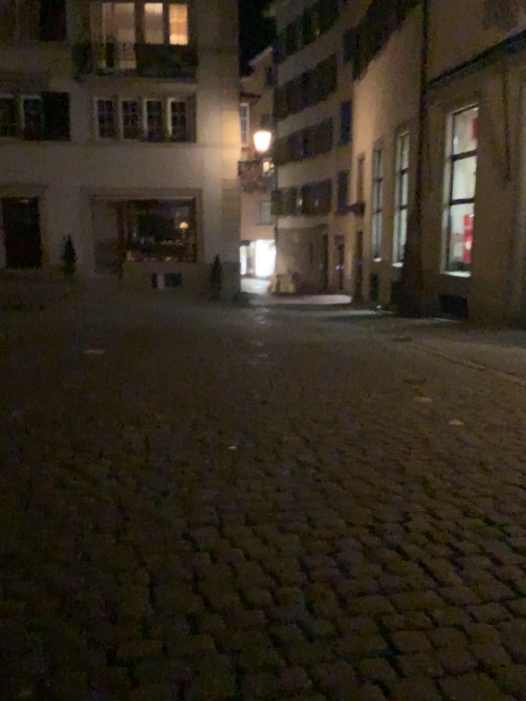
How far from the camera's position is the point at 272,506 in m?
3.75

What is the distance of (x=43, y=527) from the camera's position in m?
3.41

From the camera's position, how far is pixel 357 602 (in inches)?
109

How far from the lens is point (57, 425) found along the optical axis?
16.3 ft

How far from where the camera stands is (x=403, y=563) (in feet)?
10.2

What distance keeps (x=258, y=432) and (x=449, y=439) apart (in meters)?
1.24

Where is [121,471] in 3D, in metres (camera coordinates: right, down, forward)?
(-0.79, 0.67, 4.18)

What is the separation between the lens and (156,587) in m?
2.86

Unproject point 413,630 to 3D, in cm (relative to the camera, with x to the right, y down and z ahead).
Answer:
(52, 96, 258)

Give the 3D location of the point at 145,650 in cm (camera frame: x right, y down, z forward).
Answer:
(-38, 97, 242)

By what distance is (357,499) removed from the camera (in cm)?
386

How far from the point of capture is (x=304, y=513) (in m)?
3.66

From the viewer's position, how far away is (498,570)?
120 inches
